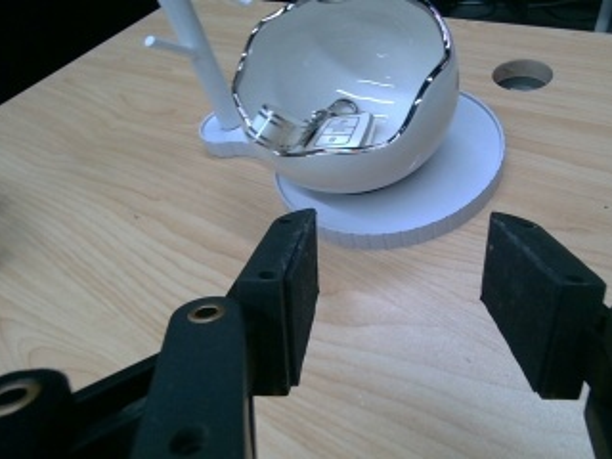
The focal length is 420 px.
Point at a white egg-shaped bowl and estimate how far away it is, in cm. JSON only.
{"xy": [364, 52], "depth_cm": 29.0}
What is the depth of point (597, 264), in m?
0.231
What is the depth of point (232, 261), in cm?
27.8
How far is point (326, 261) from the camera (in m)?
0.264
